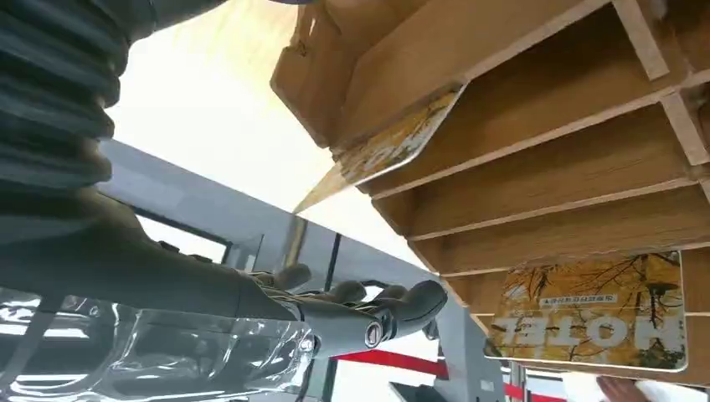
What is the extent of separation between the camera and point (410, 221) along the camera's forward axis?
16.3 centimetres

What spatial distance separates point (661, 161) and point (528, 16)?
53 mm

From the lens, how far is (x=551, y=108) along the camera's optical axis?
0.331 ft

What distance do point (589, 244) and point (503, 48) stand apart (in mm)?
77

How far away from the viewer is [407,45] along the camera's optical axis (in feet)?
0.44

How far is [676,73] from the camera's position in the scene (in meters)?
0.08

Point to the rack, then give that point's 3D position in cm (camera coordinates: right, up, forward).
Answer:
(543, 167), at (6.4, 1.2, 12.2)

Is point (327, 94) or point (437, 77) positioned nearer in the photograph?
point (437, 77)

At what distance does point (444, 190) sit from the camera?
0.15 m

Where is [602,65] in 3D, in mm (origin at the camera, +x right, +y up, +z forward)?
(65, 37, 94)

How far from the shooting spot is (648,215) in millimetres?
115

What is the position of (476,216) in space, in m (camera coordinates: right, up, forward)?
(0.045, -0.005, 0.135)

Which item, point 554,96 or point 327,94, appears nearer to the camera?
point 554,96

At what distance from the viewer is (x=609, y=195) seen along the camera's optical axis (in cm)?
10.2

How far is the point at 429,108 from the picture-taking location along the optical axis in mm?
104

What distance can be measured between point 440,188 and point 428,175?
0.104 feet

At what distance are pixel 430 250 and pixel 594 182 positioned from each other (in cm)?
8.0
